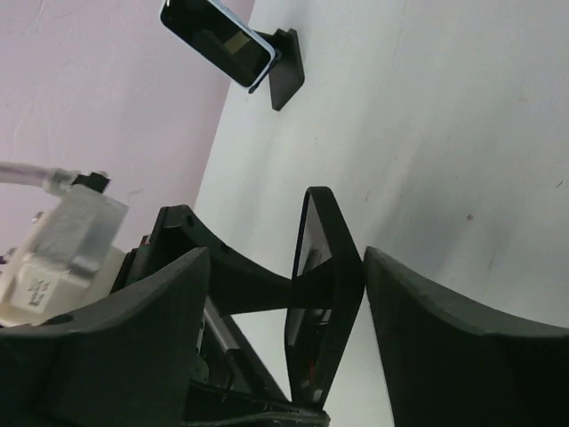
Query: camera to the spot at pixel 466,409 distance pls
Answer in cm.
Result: 7
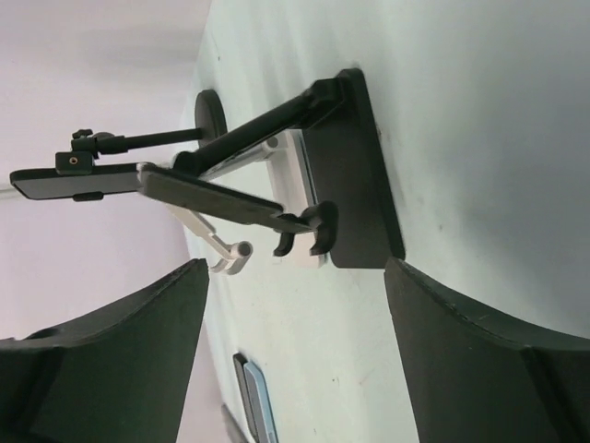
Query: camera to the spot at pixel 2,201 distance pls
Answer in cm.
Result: 92
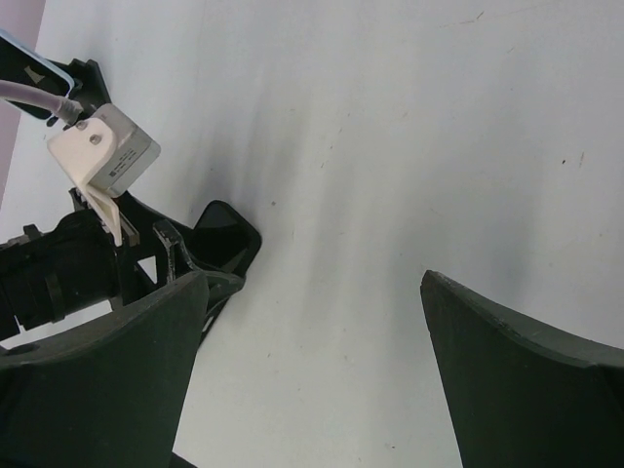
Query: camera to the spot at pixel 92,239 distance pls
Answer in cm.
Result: 25
